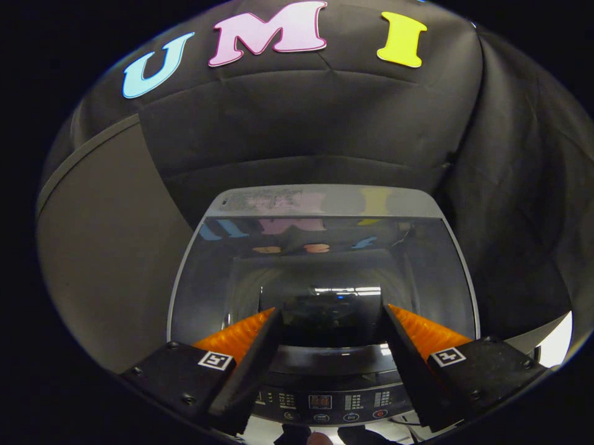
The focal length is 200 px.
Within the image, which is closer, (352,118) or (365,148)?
(352,118)

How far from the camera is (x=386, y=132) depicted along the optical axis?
55.1cm

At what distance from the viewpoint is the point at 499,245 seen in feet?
1.467

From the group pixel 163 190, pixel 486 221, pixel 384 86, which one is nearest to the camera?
pixel 163 190

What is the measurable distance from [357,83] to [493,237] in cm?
76.1

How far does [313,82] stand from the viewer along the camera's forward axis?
0.446 m

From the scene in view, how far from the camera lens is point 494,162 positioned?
16.03 inches

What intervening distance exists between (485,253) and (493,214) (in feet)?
0.601

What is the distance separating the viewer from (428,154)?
59.1cm

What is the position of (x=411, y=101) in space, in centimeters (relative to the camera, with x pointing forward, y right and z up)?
(45.2, 33.5, 45.1)

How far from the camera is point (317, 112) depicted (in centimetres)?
51.9

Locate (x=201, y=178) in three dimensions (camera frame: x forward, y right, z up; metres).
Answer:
(0.684, -0.362, 0.188)

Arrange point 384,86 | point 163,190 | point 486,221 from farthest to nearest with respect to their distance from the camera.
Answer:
point 486,221 > point 384,86 > point 163,190

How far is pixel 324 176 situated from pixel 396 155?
0.892ft

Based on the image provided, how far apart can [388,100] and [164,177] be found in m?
0.854

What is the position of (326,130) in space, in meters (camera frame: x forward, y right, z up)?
(0.564, 0.079, 0.327)

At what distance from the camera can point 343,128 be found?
0.554 meters

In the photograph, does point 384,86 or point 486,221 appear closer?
point 384,86

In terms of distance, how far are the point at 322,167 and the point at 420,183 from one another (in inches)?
15.94

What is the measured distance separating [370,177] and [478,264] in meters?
0.607

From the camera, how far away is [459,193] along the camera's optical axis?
60.6 centimetres

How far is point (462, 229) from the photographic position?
0.622 m

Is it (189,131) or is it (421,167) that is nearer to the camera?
(189,131)
